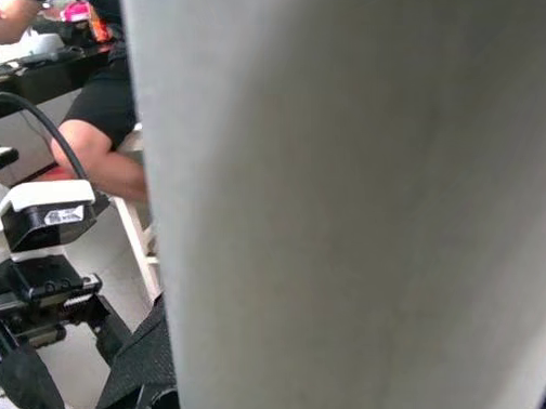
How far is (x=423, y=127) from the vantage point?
0.150 ft

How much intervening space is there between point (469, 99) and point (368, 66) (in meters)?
0.011

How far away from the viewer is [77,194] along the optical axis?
0.256 m

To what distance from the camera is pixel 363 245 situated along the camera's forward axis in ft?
0.164

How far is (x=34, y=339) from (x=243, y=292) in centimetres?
25.9

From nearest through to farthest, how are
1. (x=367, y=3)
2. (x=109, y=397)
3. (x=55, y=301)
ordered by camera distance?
(x=367, y=3) < (x=109, y=397) < (x=55, y=301)

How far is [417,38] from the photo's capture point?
0.145ft

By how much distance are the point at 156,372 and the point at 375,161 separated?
1.82 inches

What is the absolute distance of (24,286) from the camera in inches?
10.03

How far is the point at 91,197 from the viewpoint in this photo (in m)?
0.261

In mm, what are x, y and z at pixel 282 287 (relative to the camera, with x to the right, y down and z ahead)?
(1, 10, 54)

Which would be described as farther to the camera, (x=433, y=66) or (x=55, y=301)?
(x=55, y=301)

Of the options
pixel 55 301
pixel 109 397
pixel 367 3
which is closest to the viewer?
pixel 367 3

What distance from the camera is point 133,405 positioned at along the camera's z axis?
0.206 ft

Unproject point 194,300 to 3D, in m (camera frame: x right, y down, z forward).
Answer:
(-0.011, 0.013, 0.058)

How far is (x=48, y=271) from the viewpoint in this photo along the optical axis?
267 millimetres

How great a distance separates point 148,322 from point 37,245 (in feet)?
0.707

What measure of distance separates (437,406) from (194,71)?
5.3 cm

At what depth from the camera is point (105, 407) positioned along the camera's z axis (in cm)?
6.3

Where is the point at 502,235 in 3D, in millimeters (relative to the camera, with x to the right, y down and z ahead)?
(26, 3, 49)

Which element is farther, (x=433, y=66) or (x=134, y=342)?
(x=134, y=342)
